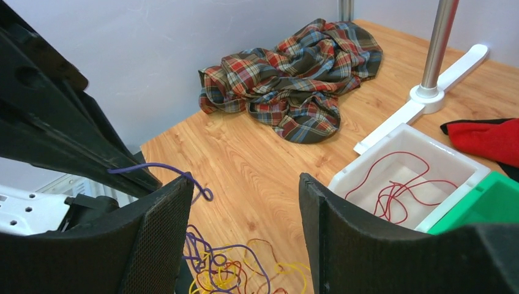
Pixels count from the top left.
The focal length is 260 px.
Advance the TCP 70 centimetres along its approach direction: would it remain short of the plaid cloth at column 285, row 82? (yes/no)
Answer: no
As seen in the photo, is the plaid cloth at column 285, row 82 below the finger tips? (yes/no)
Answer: No.
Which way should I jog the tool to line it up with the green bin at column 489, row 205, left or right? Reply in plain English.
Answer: Relative to my fingers, the green bin at column 489, row 205 is on my right.
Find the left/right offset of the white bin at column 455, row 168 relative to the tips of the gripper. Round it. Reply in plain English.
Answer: Measured left/right from the fingertips, the white bin at column 455, row 168 sits 26 centimetres to the right.
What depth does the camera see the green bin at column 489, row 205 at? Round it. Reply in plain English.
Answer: The green bin at column 489, row 205 lies at roughly 33 centimetres from the camera.
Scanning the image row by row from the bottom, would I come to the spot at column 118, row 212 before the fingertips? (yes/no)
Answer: Yes.
